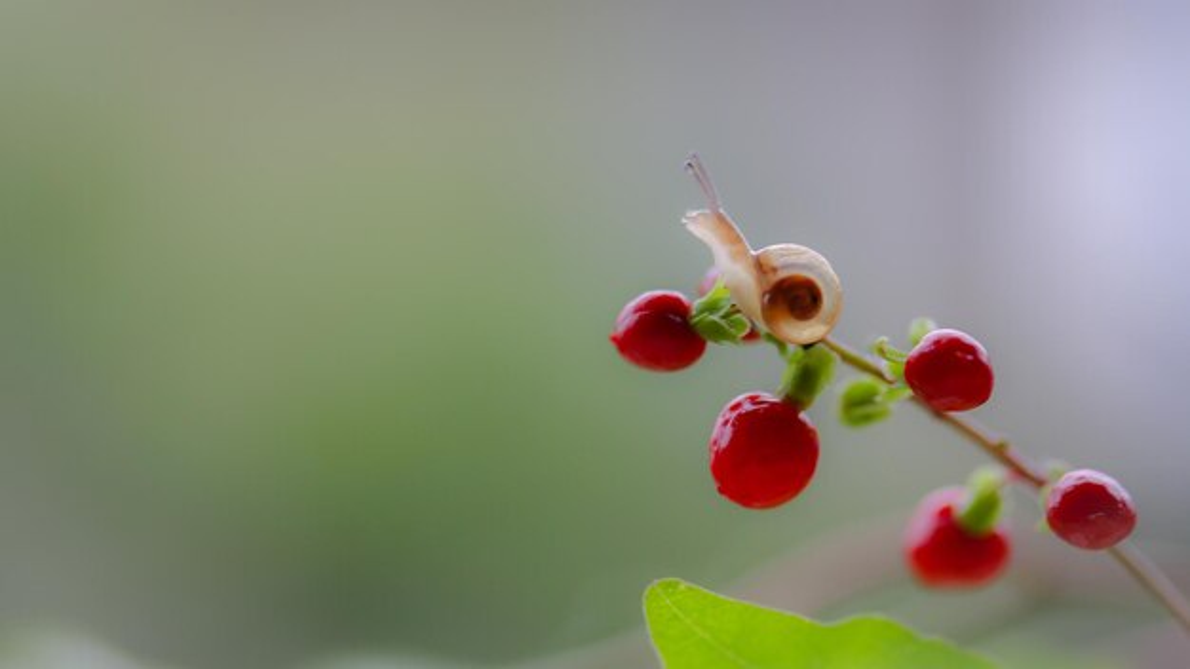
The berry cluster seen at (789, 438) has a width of 1.0 cm.
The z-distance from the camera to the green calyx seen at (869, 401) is 9.0 cm.
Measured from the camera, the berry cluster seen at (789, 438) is 8.4 cm away.
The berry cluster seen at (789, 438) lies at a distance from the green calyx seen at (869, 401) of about 0.7 cm.
